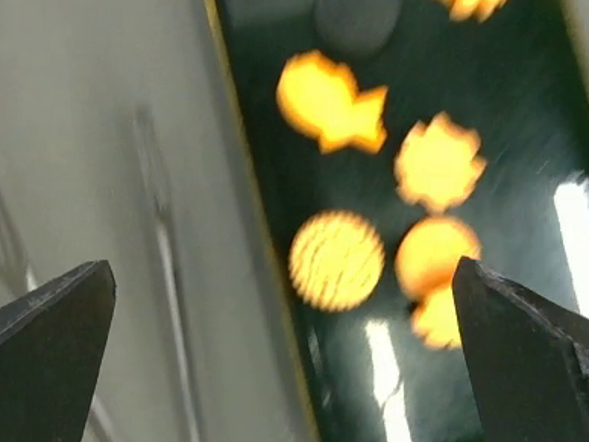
**Give me the range from the camera to the orange cookie at 337,251.
[A] 17.0cm
[B] 30.9cm**
B

**I need the width of the orange cookie at 337,251.
[A] 4.9cm
[B] 2.3cm**
A

**Tell me the distance between the camera and the black tray.
[A] 20.3cm
[B] 32.0cm**
B

**Estimate, in the real 3D scene, the distance from the black tray at 503,73 to the orange cookie at 337,251.
[A] 6.3cm
[B] 13.2cm**
B

